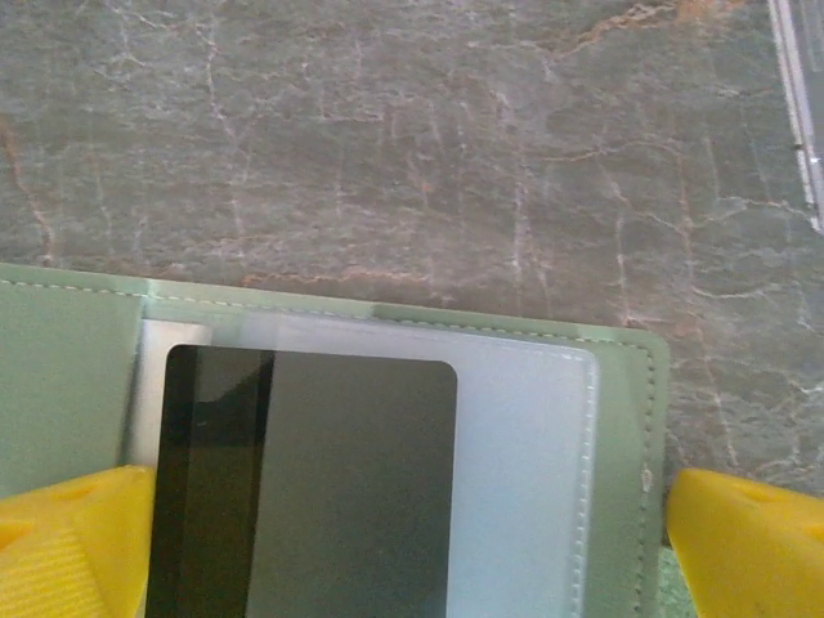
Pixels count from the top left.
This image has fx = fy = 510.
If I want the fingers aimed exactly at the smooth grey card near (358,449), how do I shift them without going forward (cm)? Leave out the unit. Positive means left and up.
1.1, 1.0
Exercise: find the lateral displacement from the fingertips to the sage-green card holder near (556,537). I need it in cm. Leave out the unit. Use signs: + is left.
-2.7
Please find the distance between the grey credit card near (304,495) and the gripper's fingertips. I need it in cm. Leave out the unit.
2.1
